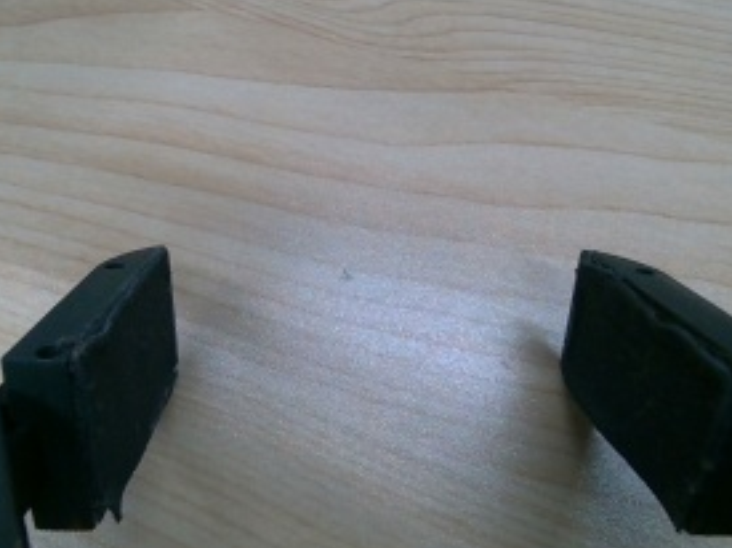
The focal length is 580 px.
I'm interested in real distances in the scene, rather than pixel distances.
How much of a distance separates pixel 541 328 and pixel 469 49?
2.96 inches

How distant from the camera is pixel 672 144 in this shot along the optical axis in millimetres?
136

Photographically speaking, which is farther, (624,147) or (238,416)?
(624,147)

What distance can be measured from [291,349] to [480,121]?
0.229ft

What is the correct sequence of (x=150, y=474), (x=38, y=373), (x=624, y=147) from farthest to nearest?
(x=624, y=147) → (x=150, y=474) → (x=38, y=373)

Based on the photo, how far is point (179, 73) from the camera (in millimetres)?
136

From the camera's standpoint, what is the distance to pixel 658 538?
96 millimetres

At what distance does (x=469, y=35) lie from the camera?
0.149 m

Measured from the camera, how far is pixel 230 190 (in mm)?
122

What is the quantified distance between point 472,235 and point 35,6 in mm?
127

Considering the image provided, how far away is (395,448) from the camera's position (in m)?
0.099

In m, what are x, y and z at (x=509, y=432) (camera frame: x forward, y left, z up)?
(0.102, -0.025, -0.027)

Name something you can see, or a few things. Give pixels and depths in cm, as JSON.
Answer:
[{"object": "bare tabletop", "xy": [360, 150], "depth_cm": 12.9}]

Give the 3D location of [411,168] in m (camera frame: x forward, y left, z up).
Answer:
(0.128, -0.010, 0.023)

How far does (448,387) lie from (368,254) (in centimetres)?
3.0

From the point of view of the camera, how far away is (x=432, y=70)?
5.58 inches

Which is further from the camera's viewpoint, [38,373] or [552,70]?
[552,70]

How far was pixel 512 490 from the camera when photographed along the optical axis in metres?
0.098
